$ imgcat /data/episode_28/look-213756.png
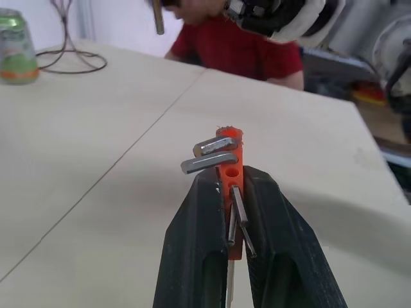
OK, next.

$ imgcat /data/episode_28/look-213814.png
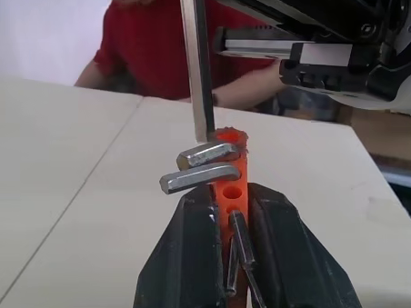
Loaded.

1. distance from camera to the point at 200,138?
Around 10.2 cm.
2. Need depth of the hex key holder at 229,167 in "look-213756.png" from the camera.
Around 8.9 cm.
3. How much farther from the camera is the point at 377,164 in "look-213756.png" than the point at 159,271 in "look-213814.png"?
34.8 cm.
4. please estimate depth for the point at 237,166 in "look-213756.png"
Around 9.0 cm.
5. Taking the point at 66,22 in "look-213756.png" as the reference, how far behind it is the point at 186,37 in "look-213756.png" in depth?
Around 30.0 cm.
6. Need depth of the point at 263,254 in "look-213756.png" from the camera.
Around 6.2 cm.
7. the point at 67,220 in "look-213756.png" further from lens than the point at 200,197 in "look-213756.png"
Yes.
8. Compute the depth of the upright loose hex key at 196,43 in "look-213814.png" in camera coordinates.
Around 8.9 cm.
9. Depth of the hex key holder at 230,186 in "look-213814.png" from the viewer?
Around 8.8 cm.
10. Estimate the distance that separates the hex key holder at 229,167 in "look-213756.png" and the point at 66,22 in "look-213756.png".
Around 60.0 cm.
